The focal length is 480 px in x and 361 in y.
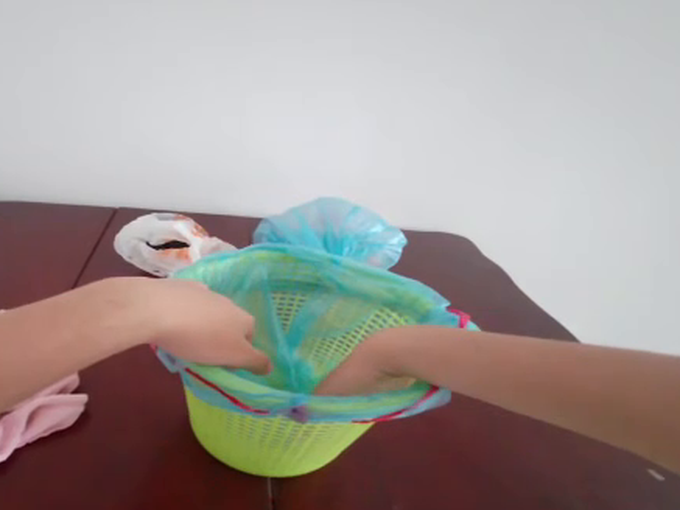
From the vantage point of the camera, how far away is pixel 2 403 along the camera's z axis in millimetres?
227

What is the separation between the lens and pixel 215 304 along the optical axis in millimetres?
347

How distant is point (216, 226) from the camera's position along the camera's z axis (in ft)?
3.641

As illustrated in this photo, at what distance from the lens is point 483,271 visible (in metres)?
1.109

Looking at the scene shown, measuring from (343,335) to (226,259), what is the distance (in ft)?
0.601

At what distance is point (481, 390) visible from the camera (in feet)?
1.124

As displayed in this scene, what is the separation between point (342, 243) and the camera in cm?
74.0

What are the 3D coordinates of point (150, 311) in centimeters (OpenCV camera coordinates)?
(-11.7, 4.7, 28.3)

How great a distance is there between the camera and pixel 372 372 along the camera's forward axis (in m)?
0.374

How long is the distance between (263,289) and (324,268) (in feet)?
0.245

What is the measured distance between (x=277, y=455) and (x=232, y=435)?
0.052m

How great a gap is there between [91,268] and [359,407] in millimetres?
628

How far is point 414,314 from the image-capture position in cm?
48.7

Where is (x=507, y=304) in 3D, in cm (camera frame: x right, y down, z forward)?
(31.5, 12.9, 101.5)

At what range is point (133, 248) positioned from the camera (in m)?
0.721

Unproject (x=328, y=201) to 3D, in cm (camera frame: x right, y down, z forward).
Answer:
(-2.3, -11.7, 82.1)
